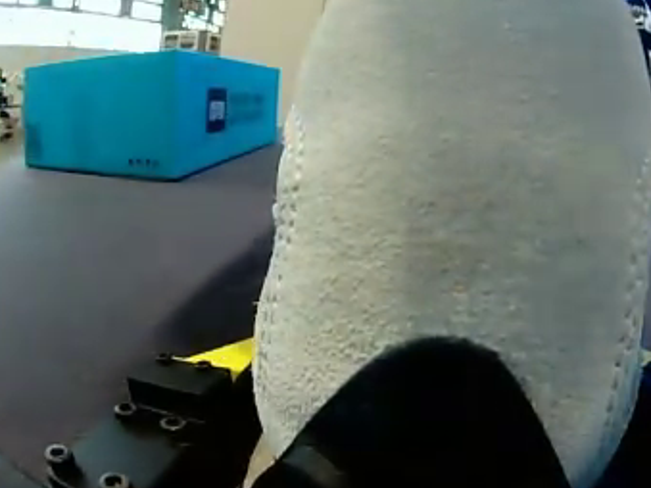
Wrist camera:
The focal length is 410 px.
In the depth comparison of the point at (x=400, y=137) and the point at (x=166, y=77), the closer one is the point at (x=400, y=137).
The distance between the lens and the point at (x=331, y=231) is 6.1 centimeters.
Of the point at (x=354, y=68) and the point at (x=127, y=118), the camera is farther from the point at (x=127, y=118).
The distance from the camera to the point at (x=244, y=281) is 22.1 centimeters.
The estimated distance from the point at (x=244, y=281) to the point at (x=127, y=118) is 31.1 centimeters.
The vector from the point at (x=331, y=231) to the point at (x=400, y=137) has a length of 1.7 centimeters.
